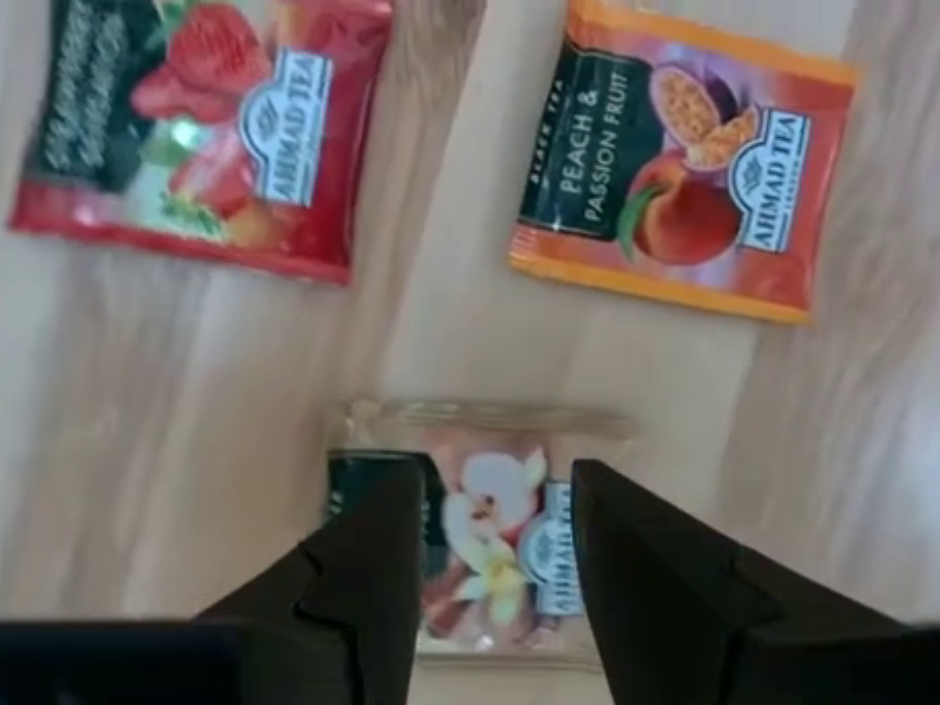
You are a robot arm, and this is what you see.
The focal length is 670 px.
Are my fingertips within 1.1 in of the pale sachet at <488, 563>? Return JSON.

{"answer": false}

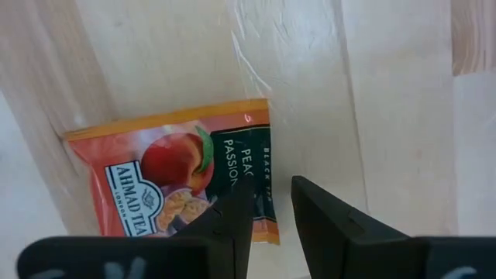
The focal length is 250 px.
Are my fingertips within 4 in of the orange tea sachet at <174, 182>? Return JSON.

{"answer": true}

